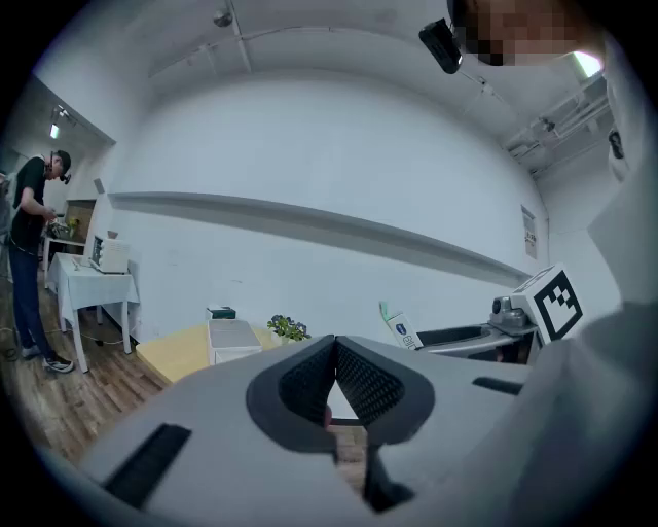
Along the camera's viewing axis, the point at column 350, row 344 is 9.7 cm out.
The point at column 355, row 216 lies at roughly 80.4 cm from the camera.
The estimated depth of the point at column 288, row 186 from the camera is 79.2 cm.
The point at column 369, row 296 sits 94.1 cm from the camera.
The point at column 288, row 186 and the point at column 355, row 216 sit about 40.3 cm from each other.
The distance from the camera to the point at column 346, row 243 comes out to 95.6 cm.
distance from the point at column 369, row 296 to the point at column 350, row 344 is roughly 89.1 cm
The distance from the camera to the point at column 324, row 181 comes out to 80.1 cm.
